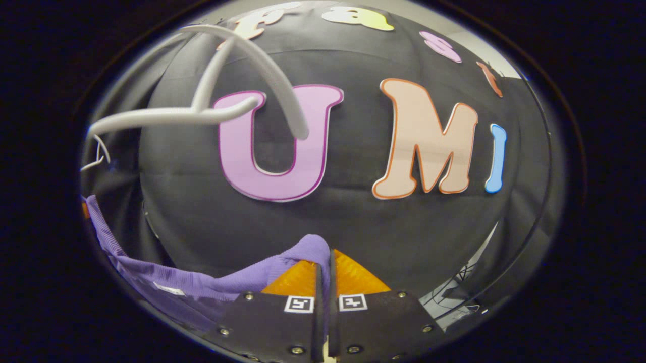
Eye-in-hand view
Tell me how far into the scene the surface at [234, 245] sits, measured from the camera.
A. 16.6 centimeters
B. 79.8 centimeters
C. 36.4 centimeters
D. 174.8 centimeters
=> C
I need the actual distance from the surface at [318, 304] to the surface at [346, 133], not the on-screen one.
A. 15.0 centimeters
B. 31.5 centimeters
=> B
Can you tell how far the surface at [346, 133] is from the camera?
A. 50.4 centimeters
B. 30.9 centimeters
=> B
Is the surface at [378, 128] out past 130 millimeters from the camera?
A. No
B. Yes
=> B
